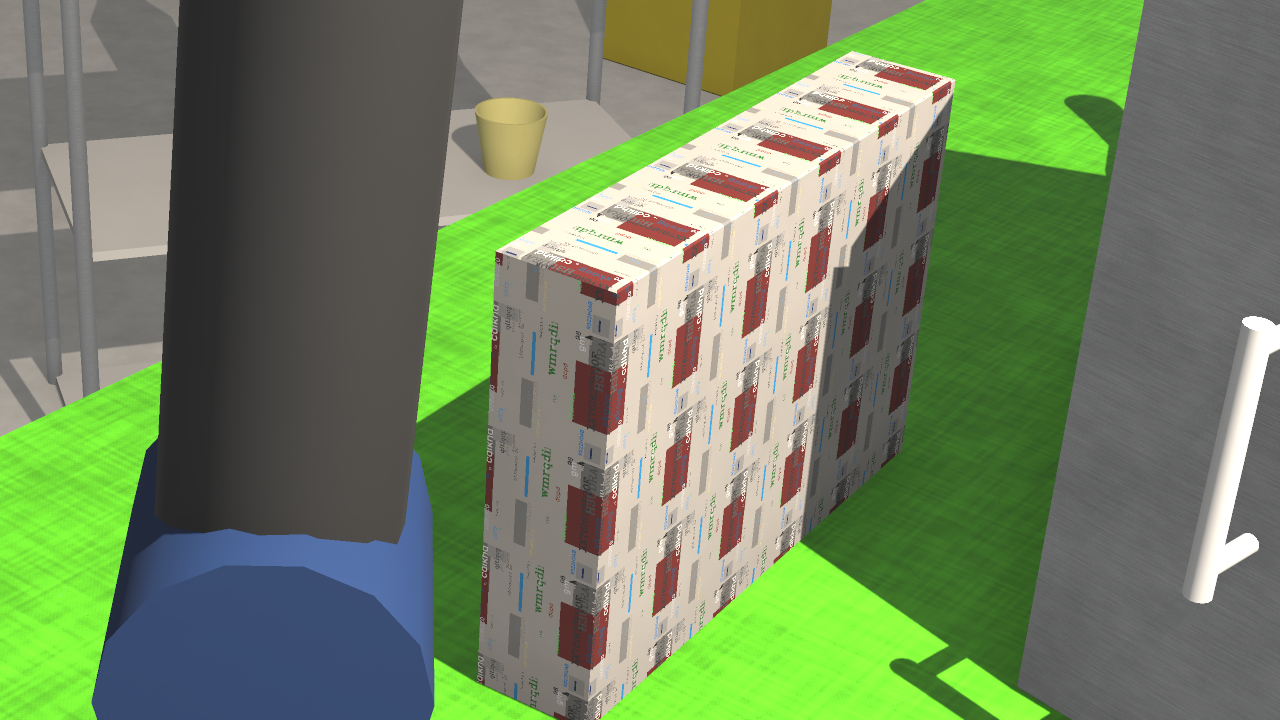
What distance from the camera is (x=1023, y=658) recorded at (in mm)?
898

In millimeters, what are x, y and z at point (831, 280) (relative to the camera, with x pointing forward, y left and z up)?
(933, -81, 34)

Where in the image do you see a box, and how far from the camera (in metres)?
(700,376), 0.852 metres

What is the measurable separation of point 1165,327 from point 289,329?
0.364m

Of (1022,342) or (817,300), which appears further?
(1022,342)

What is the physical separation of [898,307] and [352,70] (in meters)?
0.513

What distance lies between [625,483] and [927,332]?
404 mm

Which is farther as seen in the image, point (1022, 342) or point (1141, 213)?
point (1022, 342)

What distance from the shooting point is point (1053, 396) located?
1.136 metres

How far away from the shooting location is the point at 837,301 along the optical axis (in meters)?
0.946

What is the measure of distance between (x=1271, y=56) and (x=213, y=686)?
402 mm

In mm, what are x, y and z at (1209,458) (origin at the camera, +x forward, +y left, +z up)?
(801, -207, -36)

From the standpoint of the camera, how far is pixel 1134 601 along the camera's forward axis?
84.6cm

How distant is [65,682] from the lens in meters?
0.869

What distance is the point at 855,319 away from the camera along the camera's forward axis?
0.970 metres

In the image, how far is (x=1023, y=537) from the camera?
1013mm

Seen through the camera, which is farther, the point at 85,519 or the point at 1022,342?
the point at 1022,342

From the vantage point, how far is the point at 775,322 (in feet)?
2.943
